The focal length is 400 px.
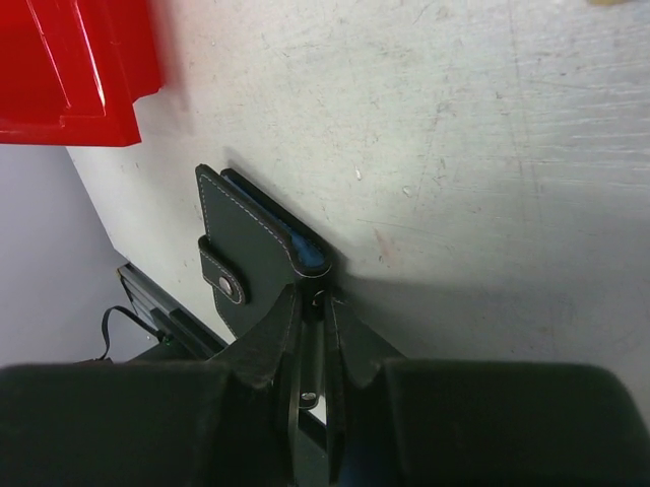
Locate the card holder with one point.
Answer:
[249,250]

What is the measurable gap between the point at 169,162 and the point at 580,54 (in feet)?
0.713

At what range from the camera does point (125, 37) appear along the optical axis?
15.5cm

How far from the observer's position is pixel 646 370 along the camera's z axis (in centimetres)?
7.4

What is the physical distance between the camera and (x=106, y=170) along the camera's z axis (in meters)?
0.399

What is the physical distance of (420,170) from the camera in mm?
95

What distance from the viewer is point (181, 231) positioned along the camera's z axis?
27.9 centimetres

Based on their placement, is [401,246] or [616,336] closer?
[616,336]

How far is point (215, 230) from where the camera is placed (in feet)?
0.591

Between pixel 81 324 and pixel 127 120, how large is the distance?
0.598 meters

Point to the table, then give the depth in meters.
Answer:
(456,153), 0.085 meters

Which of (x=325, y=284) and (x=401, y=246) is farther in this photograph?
(x=325, y=284)

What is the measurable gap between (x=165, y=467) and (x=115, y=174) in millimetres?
394

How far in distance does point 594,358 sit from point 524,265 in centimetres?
2.3

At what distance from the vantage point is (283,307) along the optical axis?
0.114m

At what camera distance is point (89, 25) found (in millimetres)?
141

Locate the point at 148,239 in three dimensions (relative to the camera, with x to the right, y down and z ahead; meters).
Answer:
(-0.166, -0.002, 0.380)

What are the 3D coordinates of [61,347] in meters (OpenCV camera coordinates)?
(-0.417, 0.168, 0.630)

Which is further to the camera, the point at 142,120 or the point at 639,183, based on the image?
the point at 142,120
